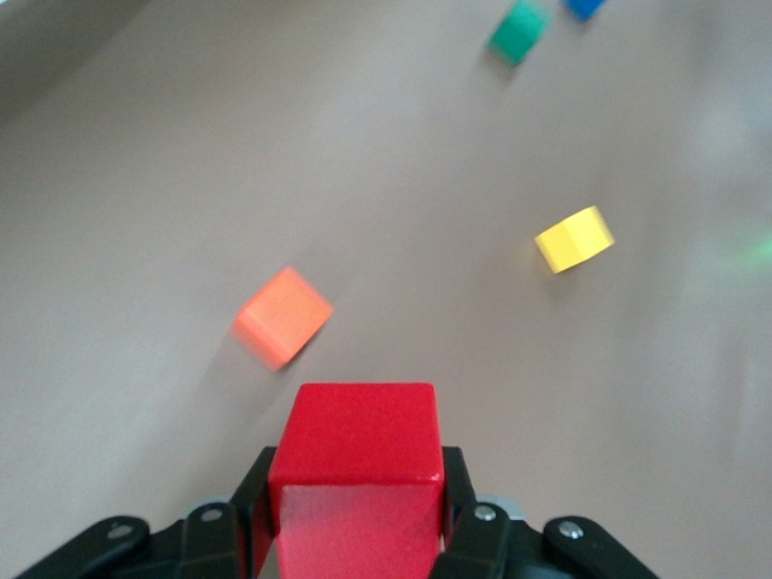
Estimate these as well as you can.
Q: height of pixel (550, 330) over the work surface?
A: Its height is 0.0 inches.
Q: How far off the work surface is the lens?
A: The camera is at 14.7 inches.
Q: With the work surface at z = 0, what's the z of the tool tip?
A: The tips are 8.2 inches up.
